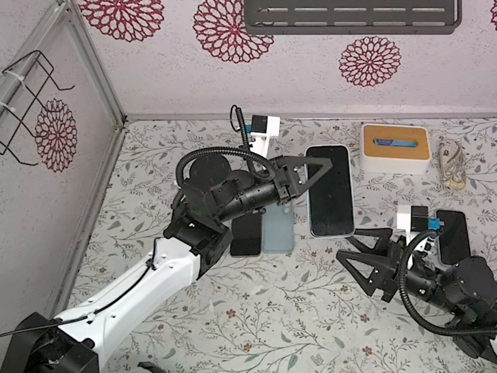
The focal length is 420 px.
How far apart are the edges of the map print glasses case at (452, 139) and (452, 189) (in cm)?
14.7
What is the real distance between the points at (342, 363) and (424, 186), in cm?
48.7
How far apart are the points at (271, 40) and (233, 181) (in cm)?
60.9
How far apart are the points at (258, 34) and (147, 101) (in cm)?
41.1
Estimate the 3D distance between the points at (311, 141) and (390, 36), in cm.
35.0
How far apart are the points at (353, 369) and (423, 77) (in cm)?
78.2
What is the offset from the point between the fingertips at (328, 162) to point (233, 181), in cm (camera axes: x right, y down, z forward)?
-14.0, 2.5, -9.7
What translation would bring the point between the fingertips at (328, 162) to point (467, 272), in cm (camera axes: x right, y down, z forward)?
18.7, 15.2, -9.9
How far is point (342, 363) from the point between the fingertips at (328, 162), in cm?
41.9
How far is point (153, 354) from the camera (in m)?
0.824
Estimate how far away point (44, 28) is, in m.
0.897
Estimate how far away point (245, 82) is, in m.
1.192
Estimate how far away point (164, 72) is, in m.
1.150
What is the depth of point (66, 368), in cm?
40.4
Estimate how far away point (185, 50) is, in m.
1.101
